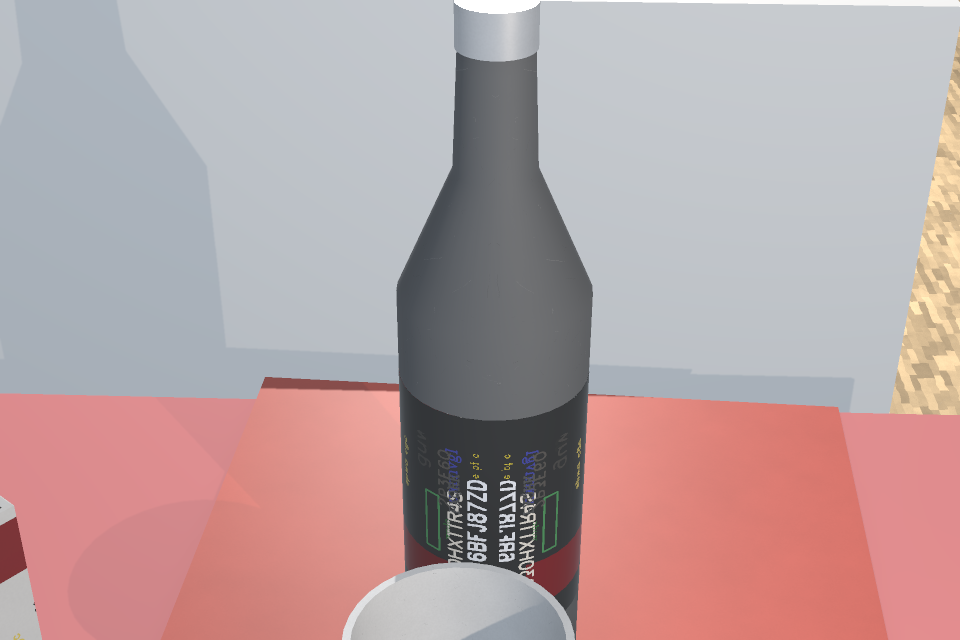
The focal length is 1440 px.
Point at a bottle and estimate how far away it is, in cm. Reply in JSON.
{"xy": [495, 332], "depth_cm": 52.3}
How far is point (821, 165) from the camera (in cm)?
99.5
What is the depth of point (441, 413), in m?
0.548
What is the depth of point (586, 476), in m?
0.759
